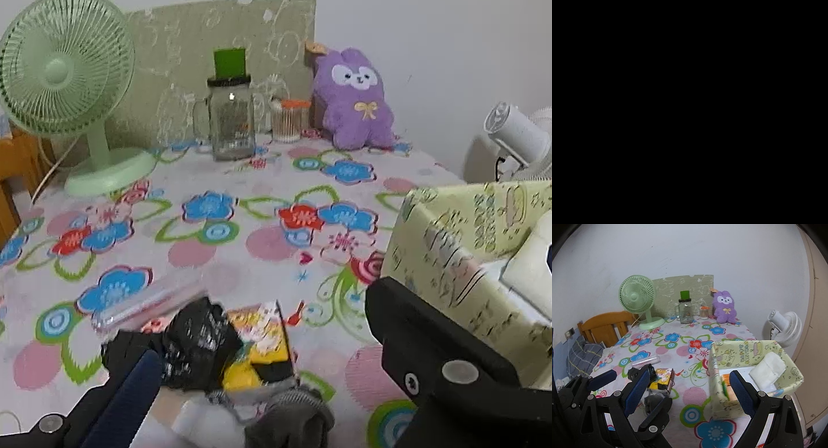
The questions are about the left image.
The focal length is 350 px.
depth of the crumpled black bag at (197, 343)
About 20 centimeters
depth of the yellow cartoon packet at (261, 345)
About 23 centimeters
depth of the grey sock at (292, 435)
About 15 centimeters
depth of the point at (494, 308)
About 16 centimeters
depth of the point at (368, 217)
About 41 centimeters
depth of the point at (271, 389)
About 21 centimeters
